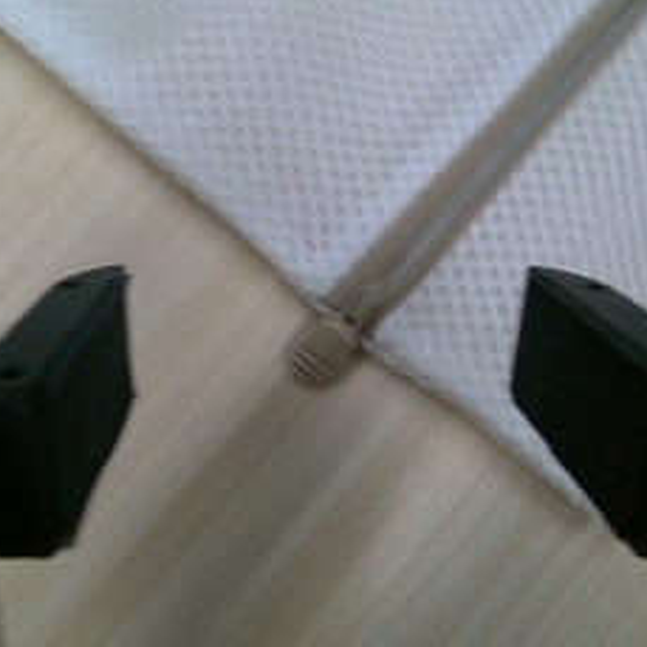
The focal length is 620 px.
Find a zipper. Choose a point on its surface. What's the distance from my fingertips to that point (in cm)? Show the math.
Where the fingertips would meet: at (337, 319), depth ≈ 11.2 cm
Zipper: at (422, 233), depth ≈ 15.4 cm
Ahead = object depth - fingertip depth = 15.4 - 11.2 = 4.2 cm
Right of the fingertips ≈ 2.5 cm
Down from the fingertips ≈ -2.1 cm
Straight-line distance = √(ahead² + right² + down²) = √(4.2² + 2.5² + (-2.1)²) = 5.3 cm
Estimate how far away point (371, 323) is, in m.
0.15
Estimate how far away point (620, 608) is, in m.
0.14
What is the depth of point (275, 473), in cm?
14.3
